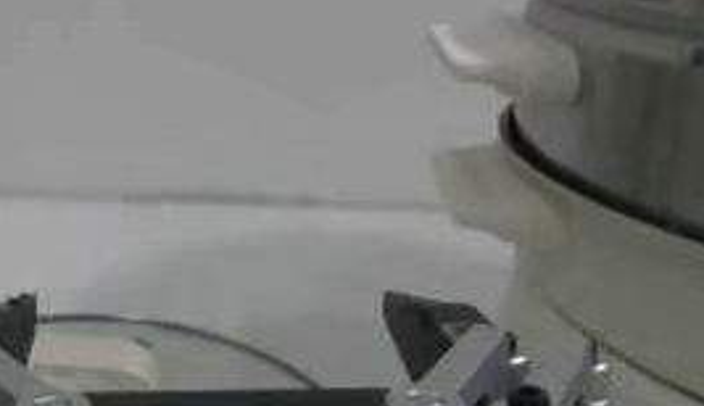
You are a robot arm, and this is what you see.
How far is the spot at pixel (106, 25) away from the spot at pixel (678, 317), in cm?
It comes to 46.4 centimeters.
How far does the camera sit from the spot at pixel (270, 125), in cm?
Approximately 68.6 centimeters.
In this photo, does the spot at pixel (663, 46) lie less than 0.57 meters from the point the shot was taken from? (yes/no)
yes
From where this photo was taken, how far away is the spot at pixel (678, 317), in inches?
Approximately 12.7 inches.
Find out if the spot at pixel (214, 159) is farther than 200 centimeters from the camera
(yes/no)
no
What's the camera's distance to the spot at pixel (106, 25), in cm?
Roughly 63.8 centimeters from the viewpoint.
